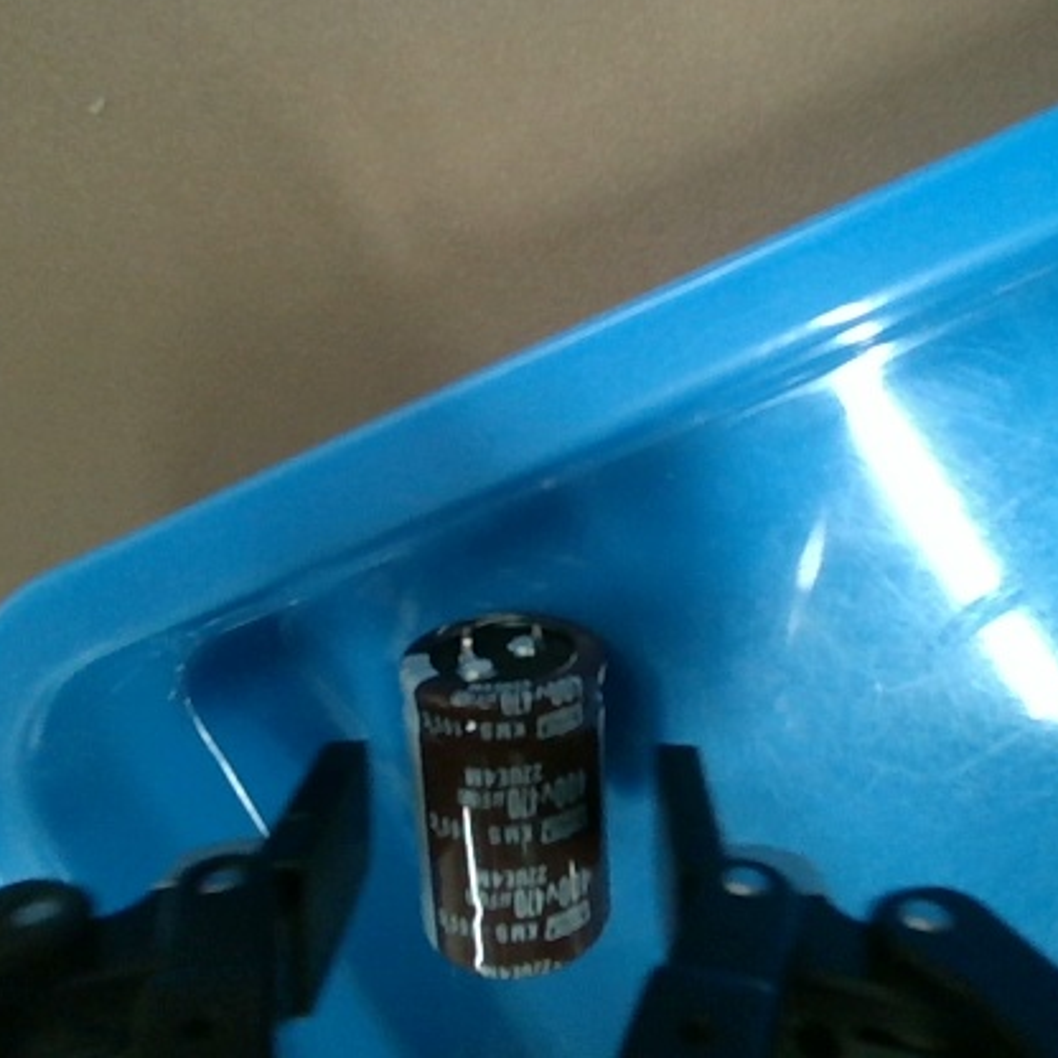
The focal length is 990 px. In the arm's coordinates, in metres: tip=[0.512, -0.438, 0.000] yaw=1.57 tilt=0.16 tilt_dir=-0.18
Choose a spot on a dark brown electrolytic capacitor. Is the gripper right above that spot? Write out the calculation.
Dark brown electrolytic capacitor: pixel (502, 815)
Spot straight below the gripper: (508, 831)
Error right in the image ≈ 0.002 m
Error up in the image ≈ 0.020 m
Image right, in the arm's axes = (cos(yaw), sin(yaw)) = (cos(1.57), sin(1.57)) = (0.001, 1.000)
Image up, in the arm's axes = (-sin(yaw), cos(yaw)) = (-1.000, 0.001)
Move = error right × image right + error up × image up = 0.002 × (0.001, 1.000) + 0.020 × (-1.000, 0.001) = (-0.020, 0.002) m
New position = tip + move = (0.512, -0.438) + (-0.020, 0.002) = (0.492, -0.436) m
Length of the move = √((-0.020)² + 0.002²) = 0.02010 m
Lined up (within 0.02 m)? 0.02010 ≥ 0.02, so no
